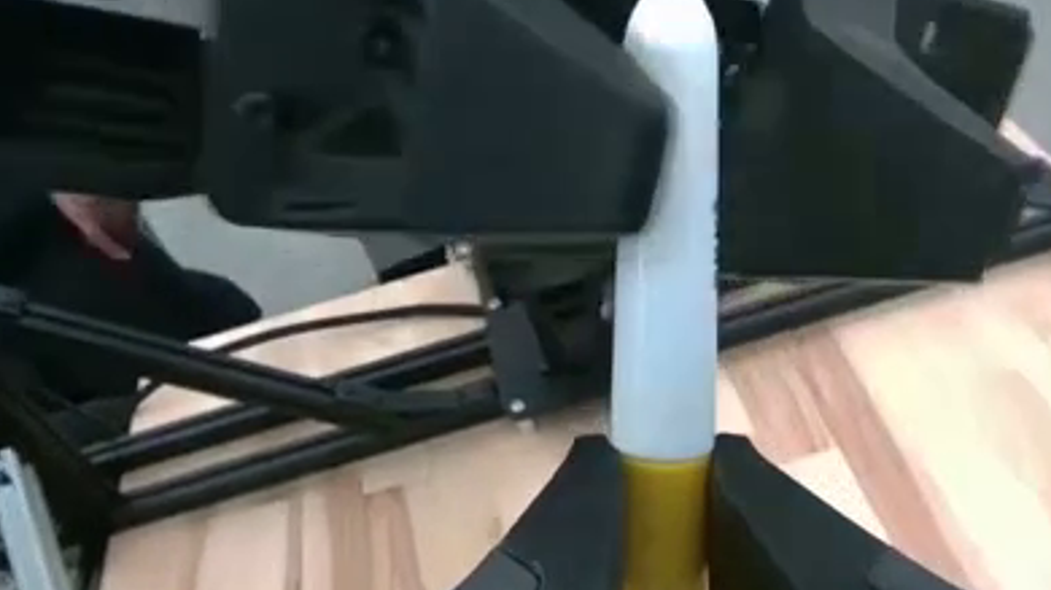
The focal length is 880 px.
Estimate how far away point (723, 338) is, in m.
0.62
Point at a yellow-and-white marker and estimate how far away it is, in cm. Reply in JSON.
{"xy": [666, 257], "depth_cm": 9.9}
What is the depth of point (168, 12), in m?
0.12
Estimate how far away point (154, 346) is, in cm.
51.6
